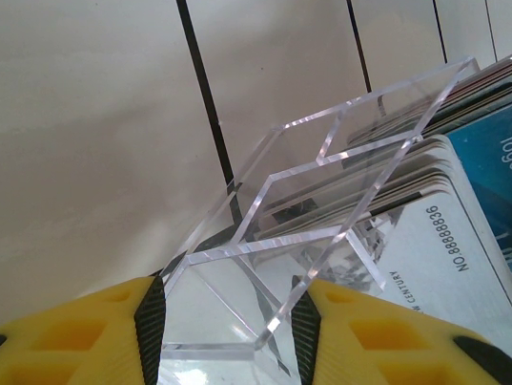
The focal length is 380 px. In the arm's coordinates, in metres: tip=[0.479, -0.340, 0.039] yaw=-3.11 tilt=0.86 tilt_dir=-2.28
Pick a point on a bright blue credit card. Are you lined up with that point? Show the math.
Bright blue credit card: at (492, 145)
Where the gripper would land if lowered straight down: (173, 279)
Error right in the image ≈ 0.059 m
Error up in the image ≈ 0.039 m
Image right, in the arm's axes = (cos(yaw), sin(yaw)) = (cos(-3.11), sin(-3.11)) = (-1.000, -0.032)
Image up, in the arm's axes = (-sin(yaw), cos(yaw)) = (0.032, -1.000)
Move = error right × image right + error up × image up = 0.059 × (-1.000, -0.032) + 0.039 × (0.032, -1.000) = (-0.058, -0.041) m
New position = tip + move = (0.479, -0.340) + (-0.058, -0.041) = (0.421, -0.381) m
Length of the move = √((-0.058)² + (-0.041)²) = 0.071 m
Lined up (within 0.02 m)? 0.071 ≥ 0.02, so no
